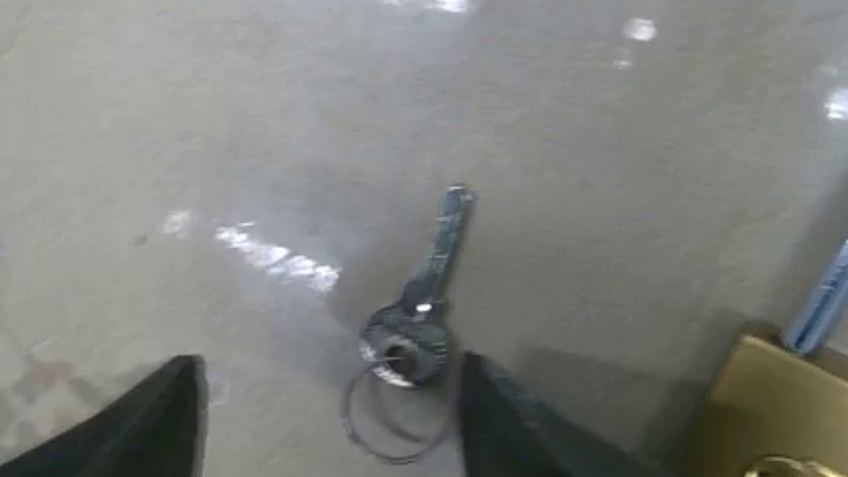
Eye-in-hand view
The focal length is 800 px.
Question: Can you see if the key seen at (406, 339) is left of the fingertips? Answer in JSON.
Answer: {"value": false}

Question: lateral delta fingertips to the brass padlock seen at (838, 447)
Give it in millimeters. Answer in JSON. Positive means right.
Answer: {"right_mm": 82}

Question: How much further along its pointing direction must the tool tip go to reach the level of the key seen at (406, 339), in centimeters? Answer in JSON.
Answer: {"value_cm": 1.5}

